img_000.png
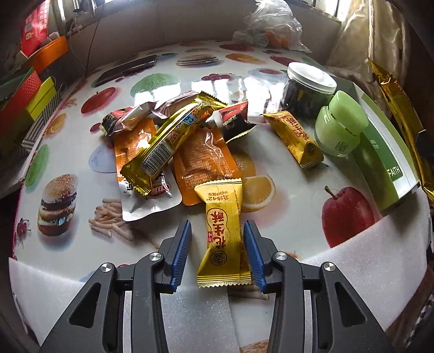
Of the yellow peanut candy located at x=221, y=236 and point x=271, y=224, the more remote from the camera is point x=271, y=224.
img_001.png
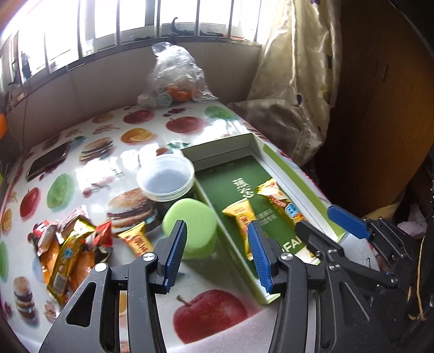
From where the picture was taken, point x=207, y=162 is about 11.5 inches away.
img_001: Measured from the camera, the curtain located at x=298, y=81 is 18.4 inches away.
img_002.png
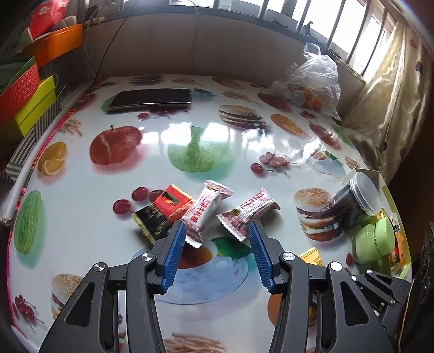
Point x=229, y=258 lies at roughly 5.8 inches from the camera.
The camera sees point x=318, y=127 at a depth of 14.1 inches.
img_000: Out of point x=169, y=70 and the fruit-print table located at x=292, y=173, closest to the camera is the fruit-print table located at x=292, y=173.
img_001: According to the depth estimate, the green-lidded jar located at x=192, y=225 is 5.9 inches from the camera.
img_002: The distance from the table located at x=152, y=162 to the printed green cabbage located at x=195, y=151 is 2.3 inches.
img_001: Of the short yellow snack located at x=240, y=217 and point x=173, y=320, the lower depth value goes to point x=173, y=320.
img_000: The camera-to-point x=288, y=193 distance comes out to 5.6 inches.
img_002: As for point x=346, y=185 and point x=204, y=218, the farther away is point x=346, y=185.
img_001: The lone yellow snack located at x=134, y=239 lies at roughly 6.8 inches from the camera.
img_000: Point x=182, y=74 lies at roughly 10.1 inches from the camera.
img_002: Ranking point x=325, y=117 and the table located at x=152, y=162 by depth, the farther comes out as point x=325, y=117.
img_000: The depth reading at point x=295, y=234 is 4.8 inches.
